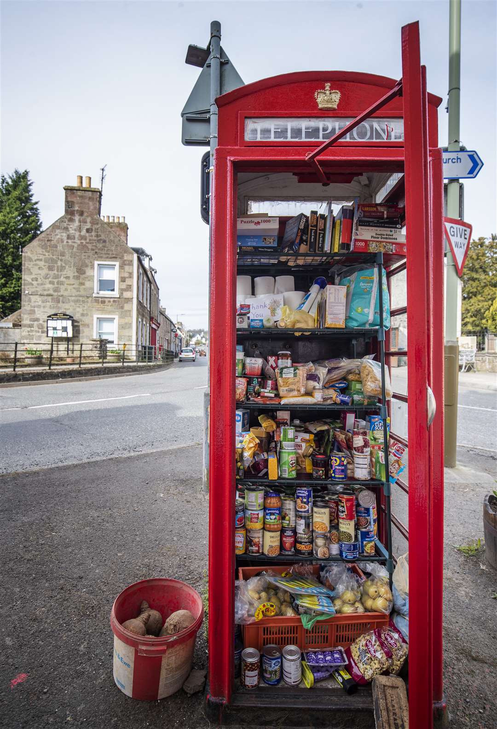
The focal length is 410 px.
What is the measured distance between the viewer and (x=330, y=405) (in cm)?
249

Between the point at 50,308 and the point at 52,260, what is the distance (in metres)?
2.74

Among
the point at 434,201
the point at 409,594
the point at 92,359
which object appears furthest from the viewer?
the point at 92,359

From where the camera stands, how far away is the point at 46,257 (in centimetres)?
2297

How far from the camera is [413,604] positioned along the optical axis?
5.09 ft

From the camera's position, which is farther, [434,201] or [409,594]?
[434,201]

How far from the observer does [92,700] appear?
6.97 feet

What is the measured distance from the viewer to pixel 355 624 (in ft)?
7.57

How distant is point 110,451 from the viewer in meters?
6.76

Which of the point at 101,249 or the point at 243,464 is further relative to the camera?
the point at 101,249

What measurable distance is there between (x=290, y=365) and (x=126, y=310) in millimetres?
22497

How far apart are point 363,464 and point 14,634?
8.10 feet

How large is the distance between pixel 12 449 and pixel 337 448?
592cm

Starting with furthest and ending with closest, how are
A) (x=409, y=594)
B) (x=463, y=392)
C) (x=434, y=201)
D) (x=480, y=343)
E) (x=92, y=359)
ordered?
1. (x=480, y=343)
2. (x=92, y=359)
3. (x=463, y=392)
4. (x=434, y=201)
5. (x=409, y=594)

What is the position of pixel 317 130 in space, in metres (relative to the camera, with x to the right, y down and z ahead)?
(0.34, -1.16, 2.02)

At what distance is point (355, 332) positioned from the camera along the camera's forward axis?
2752mm

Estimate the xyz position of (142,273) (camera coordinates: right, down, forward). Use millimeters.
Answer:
(-6724, -5761, 25797)

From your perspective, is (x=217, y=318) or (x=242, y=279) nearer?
(x=217, y=318)

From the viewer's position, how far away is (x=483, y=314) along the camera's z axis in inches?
1583

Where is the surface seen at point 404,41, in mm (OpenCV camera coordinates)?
(520, -1078, 1359)

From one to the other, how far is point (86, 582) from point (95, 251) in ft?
75.8

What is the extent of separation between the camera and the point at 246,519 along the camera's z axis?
8.16ft

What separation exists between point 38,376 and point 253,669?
15195mm
